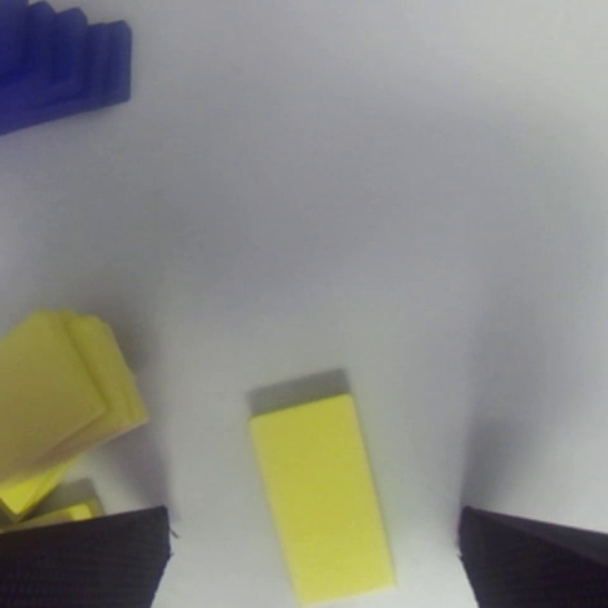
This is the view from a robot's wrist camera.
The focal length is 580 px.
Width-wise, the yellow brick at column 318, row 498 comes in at 0.02 m.
